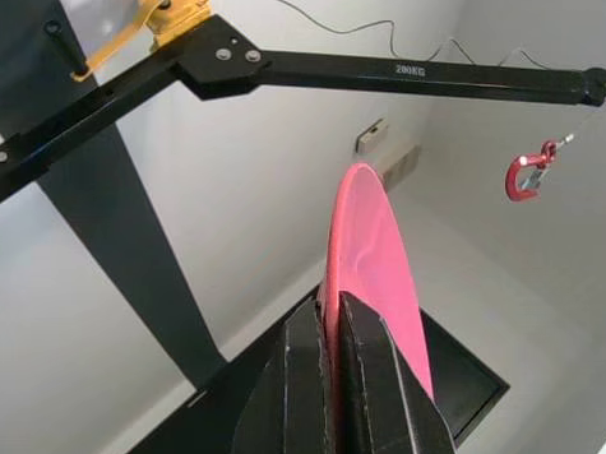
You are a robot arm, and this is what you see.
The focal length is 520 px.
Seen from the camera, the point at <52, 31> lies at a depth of 29.0 inches.
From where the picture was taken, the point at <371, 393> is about 3.0 inches away.
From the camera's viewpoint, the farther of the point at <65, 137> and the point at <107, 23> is the point at <107, 23>.
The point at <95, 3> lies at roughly 35.1 inches from the camera.
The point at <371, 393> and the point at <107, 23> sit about 40.0 inches from each other.
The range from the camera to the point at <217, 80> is 33.9 inches.
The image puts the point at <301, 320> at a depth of 3.7 inches.
